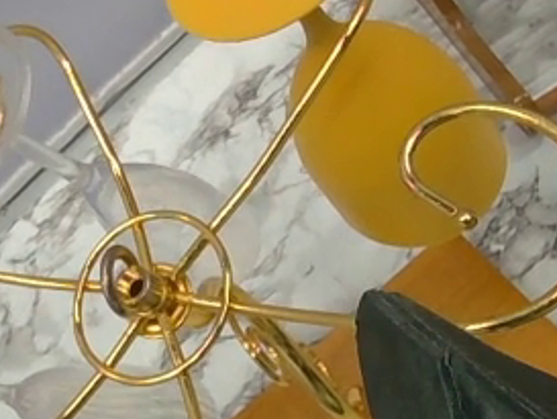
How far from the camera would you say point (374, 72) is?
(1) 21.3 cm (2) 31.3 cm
(2) 31.3 cm
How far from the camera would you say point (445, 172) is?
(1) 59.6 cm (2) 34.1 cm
(2) 34.1 cm
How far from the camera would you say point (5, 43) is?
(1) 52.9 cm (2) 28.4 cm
(2) 28.4 cm
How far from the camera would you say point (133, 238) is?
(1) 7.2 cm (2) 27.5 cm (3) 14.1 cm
(2) 27.5 cm
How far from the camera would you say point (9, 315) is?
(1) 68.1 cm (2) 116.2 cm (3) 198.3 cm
(1) 68.1 cm
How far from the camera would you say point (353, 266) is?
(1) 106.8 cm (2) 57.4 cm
(2) 57.4 cm
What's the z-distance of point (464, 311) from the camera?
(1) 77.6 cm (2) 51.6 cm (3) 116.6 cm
(2) 51.6 cm
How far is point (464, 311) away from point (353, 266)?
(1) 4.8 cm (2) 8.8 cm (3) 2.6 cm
(2) 8.8 cm
